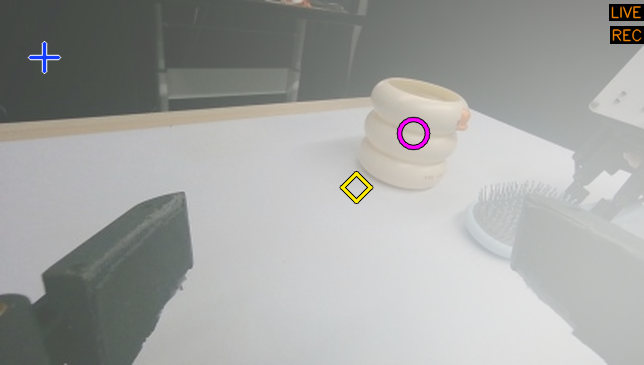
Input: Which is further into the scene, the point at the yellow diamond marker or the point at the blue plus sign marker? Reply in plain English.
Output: The point at the blue plus sign marker is further.
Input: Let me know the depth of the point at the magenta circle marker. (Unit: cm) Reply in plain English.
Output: 32.8 centimeters.
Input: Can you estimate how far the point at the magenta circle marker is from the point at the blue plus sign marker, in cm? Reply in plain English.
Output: My estimate is 128.3 centimeters.
